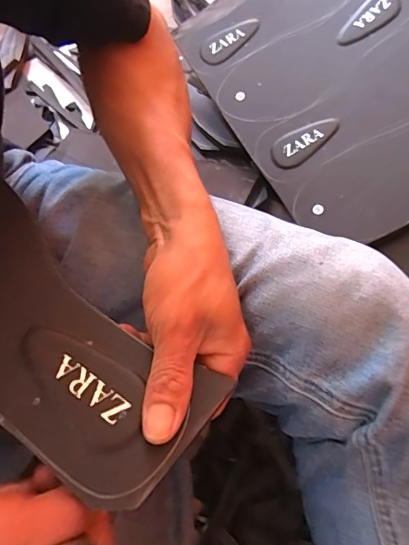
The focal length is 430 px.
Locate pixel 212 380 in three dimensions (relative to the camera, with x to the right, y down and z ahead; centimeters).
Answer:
(0.6, 5.7, 24.7)

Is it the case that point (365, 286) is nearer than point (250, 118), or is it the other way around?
point (365, 286)

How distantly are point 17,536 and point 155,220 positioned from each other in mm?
167

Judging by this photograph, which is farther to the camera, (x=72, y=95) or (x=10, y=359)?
(x=72, y=95)

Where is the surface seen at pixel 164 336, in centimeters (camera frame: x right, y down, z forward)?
(-1.9, 3.1, 23.4)

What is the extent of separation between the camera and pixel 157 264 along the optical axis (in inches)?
9.95

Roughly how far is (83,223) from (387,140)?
30.8 centimetres

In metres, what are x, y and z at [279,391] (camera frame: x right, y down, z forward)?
(0.048, 0.071, 0.274)

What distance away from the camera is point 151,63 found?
29.9 centimetres

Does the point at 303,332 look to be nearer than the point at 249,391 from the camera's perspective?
Yes

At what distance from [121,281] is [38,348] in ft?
0.286

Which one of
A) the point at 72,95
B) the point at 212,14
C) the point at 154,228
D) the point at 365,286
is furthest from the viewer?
the point at 72,95

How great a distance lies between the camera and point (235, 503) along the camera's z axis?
16.26 inches

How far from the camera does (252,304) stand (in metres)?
0.268

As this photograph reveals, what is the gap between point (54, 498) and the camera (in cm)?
23.2

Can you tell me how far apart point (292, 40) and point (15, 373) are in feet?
1.450

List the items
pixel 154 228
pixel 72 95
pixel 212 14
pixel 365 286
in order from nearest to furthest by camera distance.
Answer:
pixel 365 286 → pixel 154 228 → pixel 212 14 → pixel 72 95

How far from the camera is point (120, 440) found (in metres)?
0.234

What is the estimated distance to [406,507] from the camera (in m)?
0.267

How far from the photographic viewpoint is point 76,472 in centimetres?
22.8

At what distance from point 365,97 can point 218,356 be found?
1.115ft

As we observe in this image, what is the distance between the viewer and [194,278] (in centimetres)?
23.9

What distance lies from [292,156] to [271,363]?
0.263 metres
